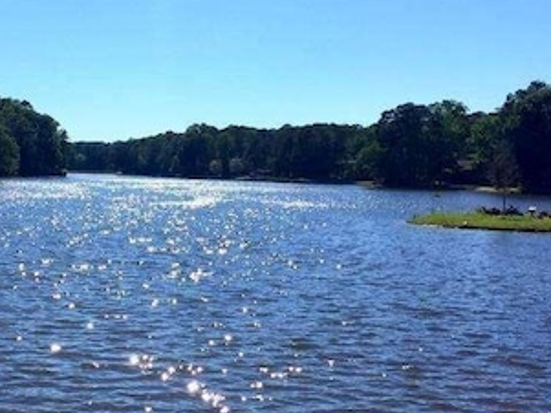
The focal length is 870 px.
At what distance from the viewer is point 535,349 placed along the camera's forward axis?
25.6 metres

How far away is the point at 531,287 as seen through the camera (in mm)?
40687

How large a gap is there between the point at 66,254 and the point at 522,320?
24497mm

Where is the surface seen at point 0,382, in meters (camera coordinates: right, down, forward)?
(-5.73, 3.71, 18.01)

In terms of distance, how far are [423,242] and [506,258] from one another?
1080 cm

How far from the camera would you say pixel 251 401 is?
59.1ft

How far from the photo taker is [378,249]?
189ft

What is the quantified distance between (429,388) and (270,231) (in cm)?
5299

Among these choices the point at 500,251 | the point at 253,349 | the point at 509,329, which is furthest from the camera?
the point at 500,251

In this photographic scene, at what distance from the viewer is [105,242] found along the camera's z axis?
5606 cm

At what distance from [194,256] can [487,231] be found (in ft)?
121

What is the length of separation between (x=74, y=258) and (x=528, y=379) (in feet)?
91.0

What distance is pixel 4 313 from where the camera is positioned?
26479 millimetres

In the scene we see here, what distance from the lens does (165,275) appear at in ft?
129

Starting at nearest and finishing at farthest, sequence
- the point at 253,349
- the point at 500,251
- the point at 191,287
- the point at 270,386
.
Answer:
the point at 270,386, the point at 253,349, the point at 191,287, the point at 500,251

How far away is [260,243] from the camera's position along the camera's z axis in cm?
5973

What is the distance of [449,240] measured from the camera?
221 feet

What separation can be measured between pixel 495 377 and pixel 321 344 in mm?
4744

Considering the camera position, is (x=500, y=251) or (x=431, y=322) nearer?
(x=431, y=322)

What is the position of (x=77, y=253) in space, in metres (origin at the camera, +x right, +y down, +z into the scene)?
(-10.85, 2.60, 47.39)

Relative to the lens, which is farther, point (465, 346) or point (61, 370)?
point (465, 346)

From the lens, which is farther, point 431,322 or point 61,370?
point 431,322

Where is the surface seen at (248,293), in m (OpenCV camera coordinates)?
(-1.11, 3.39, 34.56)
